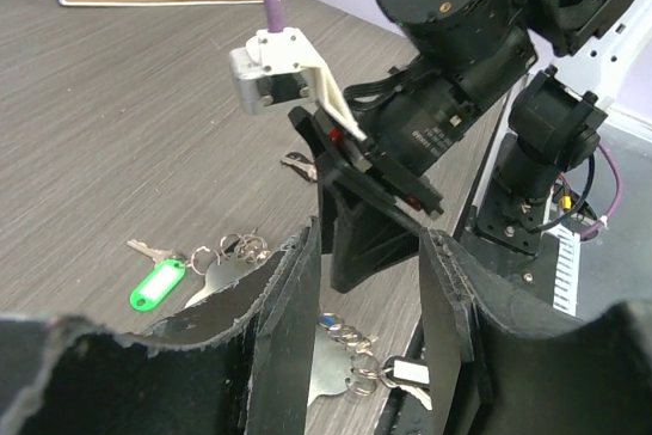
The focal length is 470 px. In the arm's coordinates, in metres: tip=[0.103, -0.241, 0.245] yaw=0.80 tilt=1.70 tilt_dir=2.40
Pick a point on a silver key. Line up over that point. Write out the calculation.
Silver key: at (158, 256)
Spot straight below the gripper: below the image
Offset right in the image: about -0.130 m
Offset up in the image: about 0.145 m
Image right, in the arm's axes = (cos(yaw), sin(yaw)) = (cos(0.80), sin(0.80)) = (0.697, 0.717)
Image up, in the arm's axes = (-sin(yaw), cos(yaw)) = (-0.717, 0.697)
Move = offset right * image right + offset up * image up = -0.130 * (0.697, 0.717) + 0.145 * (-0.717, 0.697) = (-0.195, 0.008) m
Goal = tip + move = (0.103, -0.241) + (-0.195, 0.008) = (-0.092, -0.233) m
Distance to move = sqrt((-0.195)^2 + 0.008^2) = 0.195 m
Lined up to begin with (within 0.02 m)? 0.195 >= 0.02, so no
